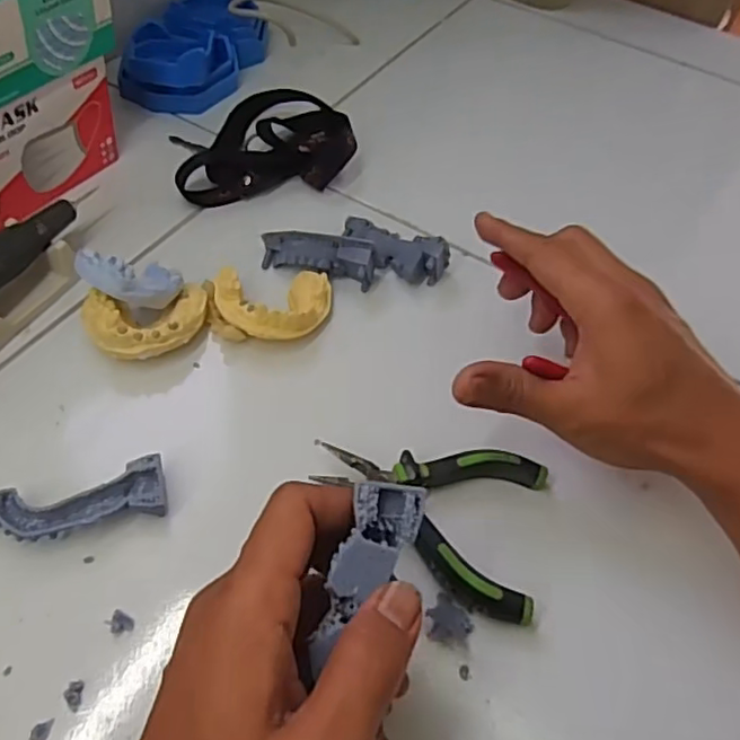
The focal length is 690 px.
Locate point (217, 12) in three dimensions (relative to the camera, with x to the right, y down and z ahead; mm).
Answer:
(-132, -309, 561)

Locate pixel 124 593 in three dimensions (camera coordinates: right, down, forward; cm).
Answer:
(-11.2, 10.1, 31.5)

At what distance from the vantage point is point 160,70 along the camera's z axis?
0.51 meters

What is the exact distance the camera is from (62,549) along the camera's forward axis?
0.32 m

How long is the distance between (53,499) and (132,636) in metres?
0.07

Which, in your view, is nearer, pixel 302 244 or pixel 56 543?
pixel 56 543

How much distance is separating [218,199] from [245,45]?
0.569 ft

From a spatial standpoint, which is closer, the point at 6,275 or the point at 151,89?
the point at 6,275

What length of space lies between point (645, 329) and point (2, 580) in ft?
1.03

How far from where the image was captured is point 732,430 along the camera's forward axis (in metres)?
0.33

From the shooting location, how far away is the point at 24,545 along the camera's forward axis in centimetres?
31.3

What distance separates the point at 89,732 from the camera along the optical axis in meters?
0.28

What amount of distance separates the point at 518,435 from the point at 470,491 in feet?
0.15

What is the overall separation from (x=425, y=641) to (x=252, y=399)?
6.07 inches

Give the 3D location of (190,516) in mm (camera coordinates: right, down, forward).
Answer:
(-90, 72, 345)

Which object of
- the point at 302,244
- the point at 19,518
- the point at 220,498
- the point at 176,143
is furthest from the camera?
the point at 176,143

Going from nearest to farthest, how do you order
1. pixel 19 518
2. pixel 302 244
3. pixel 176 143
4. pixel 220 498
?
pixel 19 518 < pixel 220 498 < pixel 302 244 < pixel 176 143

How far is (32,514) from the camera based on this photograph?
0.31m

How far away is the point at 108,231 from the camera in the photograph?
0.44 meters

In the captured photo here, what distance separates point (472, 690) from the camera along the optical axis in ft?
1.03

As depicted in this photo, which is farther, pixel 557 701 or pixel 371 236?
pixel 371 236

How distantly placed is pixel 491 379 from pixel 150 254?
0.785 feet

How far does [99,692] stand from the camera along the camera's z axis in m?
0.29
